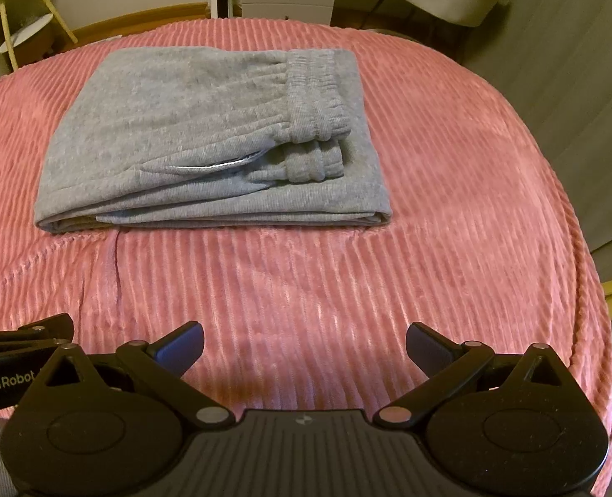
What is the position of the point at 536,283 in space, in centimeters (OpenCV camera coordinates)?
(28.1, 4.2, 30.0)

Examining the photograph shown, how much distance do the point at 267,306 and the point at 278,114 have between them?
16.1cm

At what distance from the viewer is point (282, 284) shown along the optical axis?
0.874 feet

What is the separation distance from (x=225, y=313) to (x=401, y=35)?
5.367 ft

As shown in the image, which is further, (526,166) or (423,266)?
(526,166)

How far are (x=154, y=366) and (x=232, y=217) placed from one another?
0.202 m

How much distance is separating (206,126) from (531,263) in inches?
15.52

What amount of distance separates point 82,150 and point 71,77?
0.898 ft

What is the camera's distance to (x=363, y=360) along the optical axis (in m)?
0.247

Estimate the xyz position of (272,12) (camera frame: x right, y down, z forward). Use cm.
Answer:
(-15.4, -106.6, 109.6)

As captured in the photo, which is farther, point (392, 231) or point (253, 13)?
point (253, 13)

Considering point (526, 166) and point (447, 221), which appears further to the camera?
point (526, 166)

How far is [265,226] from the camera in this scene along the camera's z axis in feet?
0.944

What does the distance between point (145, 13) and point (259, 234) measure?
1.894m

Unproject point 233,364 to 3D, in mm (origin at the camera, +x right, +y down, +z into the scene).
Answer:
(-58, 93, 230)

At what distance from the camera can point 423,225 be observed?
1.008 ft

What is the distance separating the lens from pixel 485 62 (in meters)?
1.098

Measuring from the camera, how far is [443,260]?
29.4cm

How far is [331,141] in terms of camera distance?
26.3 centimetres

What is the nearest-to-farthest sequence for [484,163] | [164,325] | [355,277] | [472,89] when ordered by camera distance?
[164,325] → [355,277] → [484,163] → [472,89]

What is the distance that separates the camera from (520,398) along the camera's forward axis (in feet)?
0.170

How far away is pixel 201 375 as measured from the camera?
22.3 cm

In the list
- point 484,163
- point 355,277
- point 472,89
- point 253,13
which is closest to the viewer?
point 355,277
